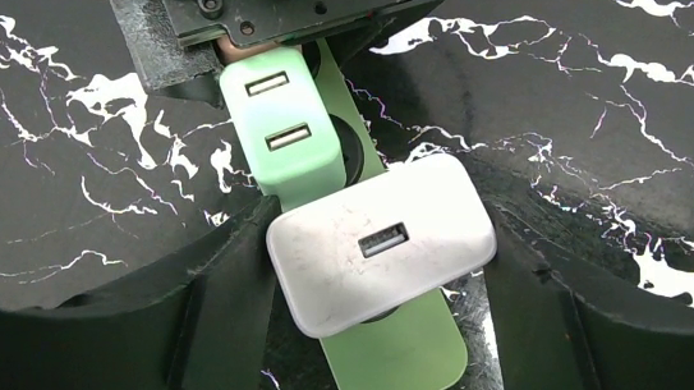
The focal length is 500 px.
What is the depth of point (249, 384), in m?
0.11
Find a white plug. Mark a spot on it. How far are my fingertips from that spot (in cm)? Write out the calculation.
Where the fingertips would meet: at (384, 216), depth ≈ 14.9 cm
White plug: at (382, 243), depth ≈ 12.6 cm
Ahead = object depth - fingertip depth = 12.6 - 14.9 = -2.3 cm
Right of the fingertips ≈ 0.0 cm
Down from the fingertips ≈ 0.4 cm
Straight-line distance = √(ahead² + right² + down²) = √((-2.3)² + 0.0² + 0.4²) = 2.3 cm
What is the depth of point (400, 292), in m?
0.12
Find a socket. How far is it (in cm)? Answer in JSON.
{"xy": [401, 377], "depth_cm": 19.3}
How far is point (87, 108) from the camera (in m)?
0.23
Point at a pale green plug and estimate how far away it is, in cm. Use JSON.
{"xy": [280, 128], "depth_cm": 14.1}
